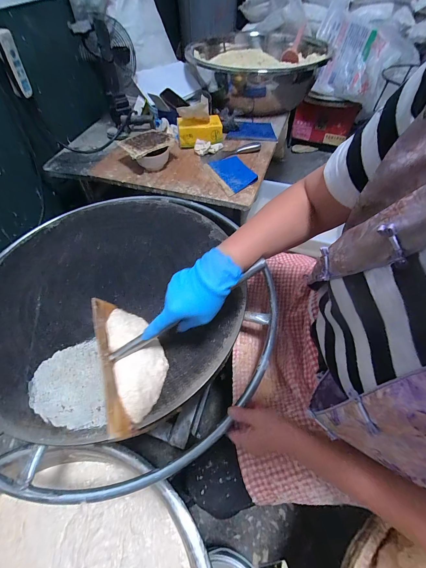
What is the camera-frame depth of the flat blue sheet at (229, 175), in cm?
81.6
